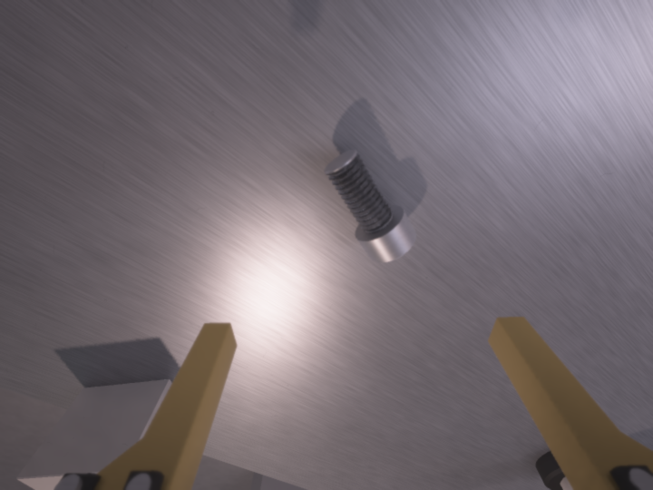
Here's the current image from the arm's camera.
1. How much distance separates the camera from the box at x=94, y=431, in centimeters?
Roughly 24.1cm from the viewpoint.
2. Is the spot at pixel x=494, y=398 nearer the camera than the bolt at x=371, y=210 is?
No
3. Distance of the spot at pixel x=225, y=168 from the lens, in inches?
6.6in or so.
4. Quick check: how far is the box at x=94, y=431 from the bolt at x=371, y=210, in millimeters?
I get 288mm.
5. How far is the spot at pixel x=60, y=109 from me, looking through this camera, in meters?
It's about 0.151m away.
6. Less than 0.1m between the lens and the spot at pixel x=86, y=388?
No
